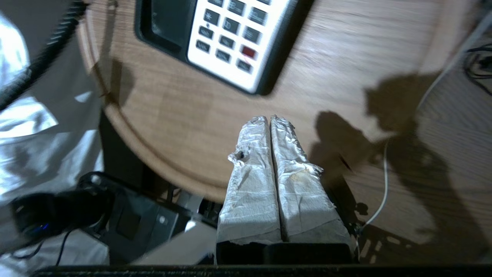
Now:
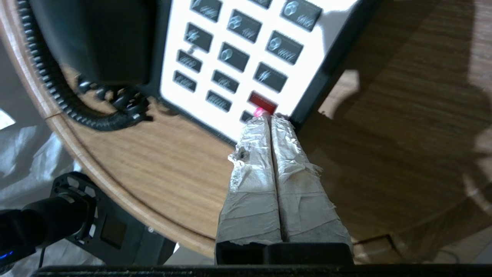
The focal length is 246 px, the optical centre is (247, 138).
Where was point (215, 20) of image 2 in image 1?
[220, 5]
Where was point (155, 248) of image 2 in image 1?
[166, 235]
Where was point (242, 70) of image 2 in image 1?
[235, 33]
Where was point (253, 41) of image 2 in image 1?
[241, 14]
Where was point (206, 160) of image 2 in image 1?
[213, 113]
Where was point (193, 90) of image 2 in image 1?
[207, 51]
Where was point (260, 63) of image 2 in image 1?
[245, 26]
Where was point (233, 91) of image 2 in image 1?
[231, 47]
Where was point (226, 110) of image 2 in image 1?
[227, 60]
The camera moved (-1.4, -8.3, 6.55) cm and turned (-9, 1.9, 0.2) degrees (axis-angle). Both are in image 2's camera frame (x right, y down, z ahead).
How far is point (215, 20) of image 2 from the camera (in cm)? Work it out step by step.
Same point in image 1: (220, 5)
Lens distortion: small
Corrected for the turn = (220, 5) rotated by (9, -1.9, -0.2) degrees = (208, -51)
Shift in y = -51 - 20 = -71 px
Pixels from centre = -51 - 138 = -189 px
Depth = (focal length * move down - pixels from centre * move ahead) / shift = (246 * (-8.3) - (-189) * 6.55) / (-71) = (-2041.8 - (-1237.95)) / (-71) = -803.85 / (-71) = 11.3 cm
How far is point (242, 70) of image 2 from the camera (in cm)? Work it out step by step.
Same point in image 1: (235, 33)
Lens distortion: small
Corrected for the turn = (235, 33) rotated by (9, -1.9, -0.2) degrees = (225, -17)
Shift in y = -17 - 70 = -87 px
Pixels from centre = -17 - 138 = -155 px
Depth = (focal length * move down - pixels from centre * move ahead) / shift = (246 * (-8.3) - (-155) * 6.55) / (-87) = (-2041.8 - (-1015.25)) / (-87) = -1026.55 / (-87) = 11.8 cm
